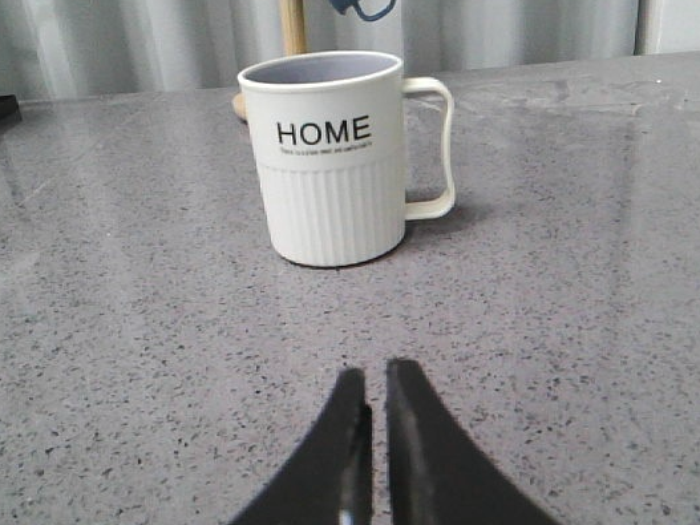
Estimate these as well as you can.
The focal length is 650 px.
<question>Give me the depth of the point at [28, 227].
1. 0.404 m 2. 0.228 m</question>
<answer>1</answer>
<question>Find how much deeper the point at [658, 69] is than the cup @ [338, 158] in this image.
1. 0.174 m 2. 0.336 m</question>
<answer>2</answer>
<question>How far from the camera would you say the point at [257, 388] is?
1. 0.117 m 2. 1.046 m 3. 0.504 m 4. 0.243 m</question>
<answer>4</answer>
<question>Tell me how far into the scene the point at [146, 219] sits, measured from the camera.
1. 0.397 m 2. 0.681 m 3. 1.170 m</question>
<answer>1</answer>
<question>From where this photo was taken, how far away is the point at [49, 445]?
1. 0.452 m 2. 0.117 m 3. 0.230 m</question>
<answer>3</answer>
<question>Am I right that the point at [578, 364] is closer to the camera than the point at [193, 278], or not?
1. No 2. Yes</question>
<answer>2</answer>
